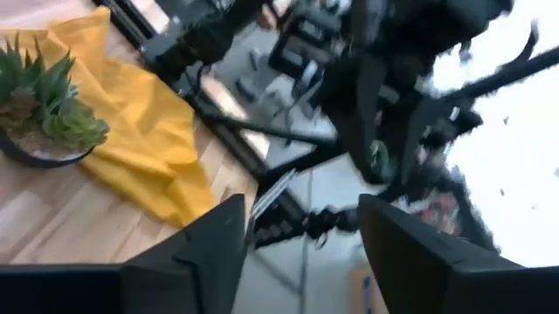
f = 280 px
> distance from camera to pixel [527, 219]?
316 centimetres
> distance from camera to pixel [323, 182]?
335 centimetres
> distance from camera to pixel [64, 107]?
33 centimetres
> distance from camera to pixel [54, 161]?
33 centimetres
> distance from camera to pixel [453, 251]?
6 centimetres
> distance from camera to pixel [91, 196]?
40 centimetres
